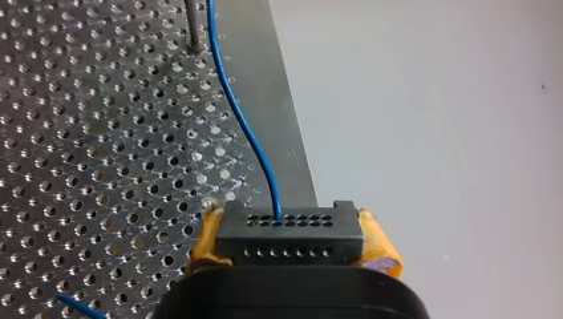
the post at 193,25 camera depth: 320 millimeters
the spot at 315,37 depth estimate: 374 millimeters
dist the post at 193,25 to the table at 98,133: 117 millimeters
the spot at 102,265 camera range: 319 millimeters
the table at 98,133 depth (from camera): 330 millimeters
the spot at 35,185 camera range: 318 millimeters
